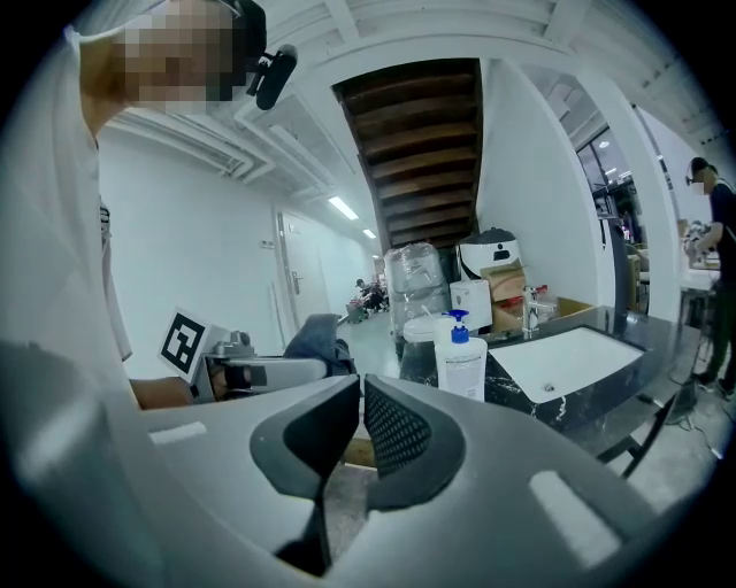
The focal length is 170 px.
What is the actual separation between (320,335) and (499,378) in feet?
1.436

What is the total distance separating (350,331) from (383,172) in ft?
7.815

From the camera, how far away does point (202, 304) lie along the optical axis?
1.132 metres

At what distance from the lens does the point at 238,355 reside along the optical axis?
7.00 inches

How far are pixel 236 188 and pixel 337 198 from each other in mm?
1536

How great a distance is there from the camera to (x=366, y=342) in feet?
7.499

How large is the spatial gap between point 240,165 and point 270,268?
119.6 cm

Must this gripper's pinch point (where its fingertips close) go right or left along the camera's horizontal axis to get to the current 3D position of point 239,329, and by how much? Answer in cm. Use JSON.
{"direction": "left", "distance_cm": 118.1}

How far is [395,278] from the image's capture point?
5.328 ft

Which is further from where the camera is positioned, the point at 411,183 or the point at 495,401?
the point at 411,183

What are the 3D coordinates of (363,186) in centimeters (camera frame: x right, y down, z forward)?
(-0.8, -166.1, 256.3)

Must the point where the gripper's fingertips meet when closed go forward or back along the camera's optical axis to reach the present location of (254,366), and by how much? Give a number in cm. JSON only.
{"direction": "forward", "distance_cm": 4.0}

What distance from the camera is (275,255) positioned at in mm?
2038

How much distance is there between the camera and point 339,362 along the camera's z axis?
0.167 meters

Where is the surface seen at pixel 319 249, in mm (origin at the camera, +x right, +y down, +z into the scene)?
(-811, -715, 3019)

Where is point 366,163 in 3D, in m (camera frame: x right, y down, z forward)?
(0.019, -1.295, 1.558)

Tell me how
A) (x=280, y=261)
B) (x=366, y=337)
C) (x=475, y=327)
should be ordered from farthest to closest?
(x=366, y=337)
(x=280, y=261)
(x=475, y=327)

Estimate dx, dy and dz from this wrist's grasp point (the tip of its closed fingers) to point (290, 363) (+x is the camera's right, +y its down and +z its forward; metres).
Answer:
(-0.065, 0.019, 0.047)

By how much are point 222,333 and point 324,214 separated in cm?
366.7

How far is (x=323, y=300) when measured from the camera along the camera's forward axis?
294.2 cm

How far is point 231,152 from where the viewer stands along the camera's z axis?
3.727ft

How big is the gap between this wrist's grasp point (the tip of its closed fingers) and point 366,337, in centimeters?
247.9

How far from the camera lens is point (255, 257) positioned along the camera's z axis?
5.705 ft

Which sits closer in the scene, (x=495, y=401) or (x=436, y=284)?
(x=495, y=401)

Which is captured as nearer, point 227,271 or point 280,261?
point 227,271

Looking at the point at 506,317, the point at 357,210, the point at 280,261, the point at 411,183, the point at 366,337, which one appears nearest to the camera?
the point at 506,317

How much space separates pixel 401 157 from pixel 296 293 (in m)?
2.086
